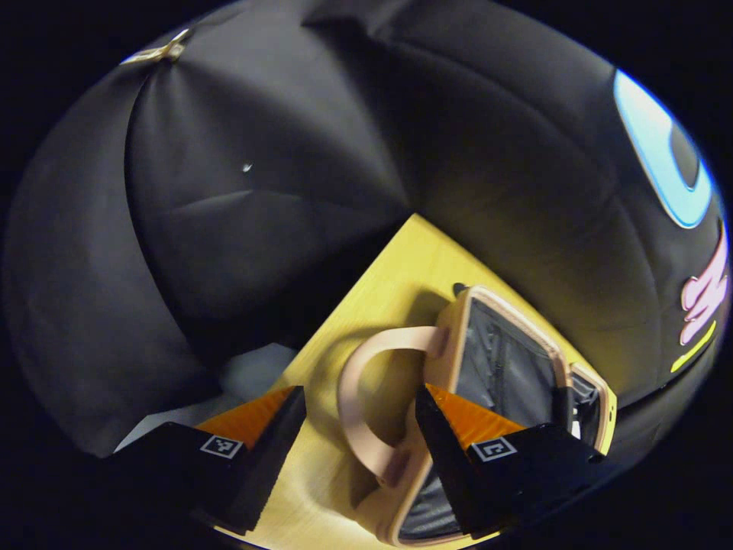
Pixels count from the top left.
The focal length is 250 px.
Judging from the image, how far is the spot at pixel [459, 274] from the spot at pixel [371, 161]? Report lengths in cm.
24.1 cm

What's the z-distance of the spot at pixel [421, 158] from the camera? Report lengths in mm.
315 mm

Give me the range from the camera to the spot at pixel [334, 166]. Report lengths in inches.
13.3 in

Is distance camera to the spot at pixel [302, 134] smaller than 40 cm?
yes

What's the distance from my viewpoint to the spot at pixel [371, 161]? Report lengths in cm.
33.1 cm

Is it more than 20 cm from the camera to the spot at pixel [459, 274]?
yes

